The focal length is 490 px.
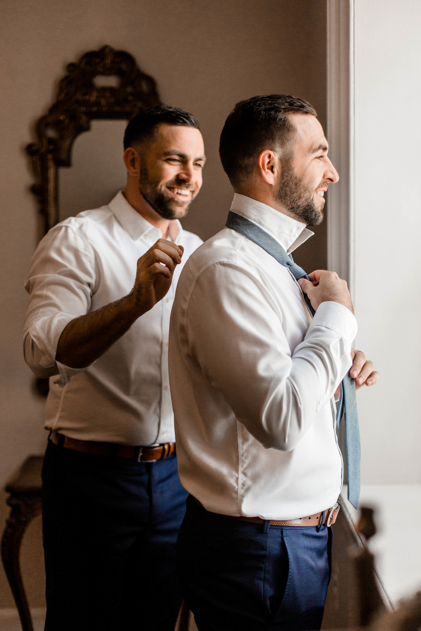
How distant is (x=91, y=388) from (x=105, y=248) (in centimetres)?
41

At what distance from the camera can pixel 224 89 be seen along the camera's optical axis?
2.20 meters

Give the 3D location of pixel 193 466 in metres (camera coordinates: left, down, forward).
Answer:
(0.03, 0.28, 0.93)

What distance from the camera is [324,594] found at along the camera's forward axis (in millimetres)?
958

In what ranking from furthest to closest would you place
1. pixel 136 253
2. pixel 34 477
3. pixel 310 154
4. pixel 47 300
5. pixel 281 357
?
pixel 34 477 → pixel 136 253 → pixel 47 300 → pixel 310 154 → pixel 281 357

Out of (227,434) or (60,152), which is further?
(60,152)

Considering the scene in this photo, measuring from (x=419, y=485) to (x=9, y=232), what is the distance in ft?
6.44

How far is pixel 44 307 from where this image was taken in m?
1.25

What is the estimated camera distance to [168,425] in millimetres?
1440

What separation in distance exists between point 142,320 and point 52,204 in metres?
1.07

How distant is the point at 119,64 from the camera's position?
2170 millimetres

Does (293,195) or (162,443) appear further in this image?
(162,443)

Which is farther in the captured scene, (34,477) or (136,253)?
(34,477)

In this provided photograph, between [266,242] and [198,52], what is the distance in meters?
1.59

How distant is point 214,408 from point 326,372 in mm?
218

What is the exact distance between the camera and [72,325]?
1.17 m

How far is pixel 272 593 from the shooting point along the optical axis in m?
0.88

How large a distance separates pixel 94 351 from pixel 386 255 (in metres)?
0.90

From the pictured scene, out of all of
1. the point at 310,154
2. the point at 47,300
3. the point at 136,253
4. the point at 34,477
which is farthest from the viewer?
the point at 34,477

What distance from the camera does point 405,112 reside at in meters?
1.44

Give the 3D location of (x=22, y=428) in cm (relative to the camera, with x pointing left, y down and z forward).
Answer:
(89, 53, 233)

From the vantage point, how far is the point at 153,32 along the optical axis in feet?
7.19

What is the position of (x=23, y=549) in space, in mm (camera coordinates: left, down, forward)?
(894, 1122, 2371)
